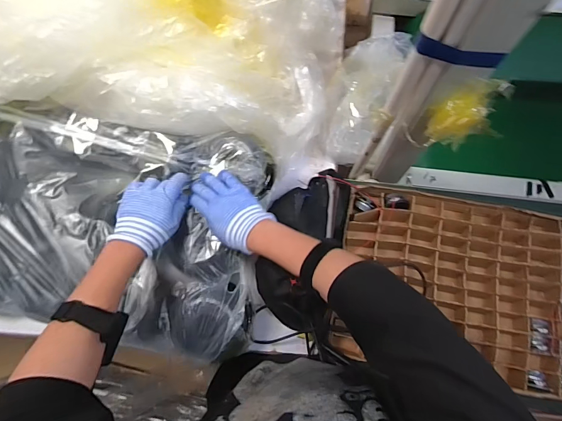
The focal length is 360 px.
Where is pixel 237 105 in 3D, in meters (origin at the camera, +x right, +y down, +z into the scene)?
(-0.064, -0.162, 0.553)

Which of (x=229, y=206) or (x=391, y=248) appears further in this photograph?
(x=391, y=248)

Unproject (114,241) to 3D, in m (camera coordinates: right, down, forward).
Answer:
(-0.226, 0.042, 0.515)

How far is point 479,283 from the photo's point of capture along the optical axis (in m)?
0.639

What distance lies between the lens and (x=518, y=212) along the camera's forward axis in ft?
2.032

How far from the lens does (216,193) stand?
562 millimetres

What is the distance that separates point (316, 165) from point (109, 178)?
1.200ft

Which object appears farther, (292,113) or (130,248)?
(292,113)

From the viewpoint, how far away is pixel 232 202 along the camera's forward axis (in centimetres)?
54.1

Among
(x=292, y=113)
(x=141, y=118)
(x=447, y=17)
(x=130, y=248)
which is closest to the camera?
(x=447, y=17)

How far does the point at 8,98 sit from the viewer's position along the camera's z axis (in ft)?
1.873

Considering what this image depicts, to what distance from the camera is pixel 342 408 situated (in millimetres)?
359

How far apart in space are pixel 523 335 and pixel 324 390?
1.354ft

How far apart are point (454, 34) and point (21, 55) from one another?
55.3 cm

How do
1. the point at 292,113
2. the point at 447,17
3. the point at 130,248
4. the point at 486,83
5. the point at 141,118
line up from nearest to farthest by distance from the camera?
the point at 447,17
the point at 486,83
the point at 130,248
the point at 141,118
the point at 292,113

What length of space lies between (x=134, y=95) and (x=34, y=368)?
1.226 feet

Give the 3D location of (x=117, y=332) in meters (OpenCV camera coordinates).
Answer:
(-0.220, 0.166, 0.513)

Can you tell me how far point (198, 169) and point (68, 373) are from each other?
0.336 metres

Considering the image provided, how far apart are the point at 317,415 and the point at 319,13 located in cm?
68.0

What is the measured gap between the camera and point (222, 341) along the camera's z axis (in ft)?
1.834

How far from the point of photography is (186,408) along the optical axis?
1045 mm

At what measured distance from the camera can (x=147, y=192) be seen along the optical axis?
1.820ft

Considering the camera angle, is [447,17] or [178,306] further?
[178,306]
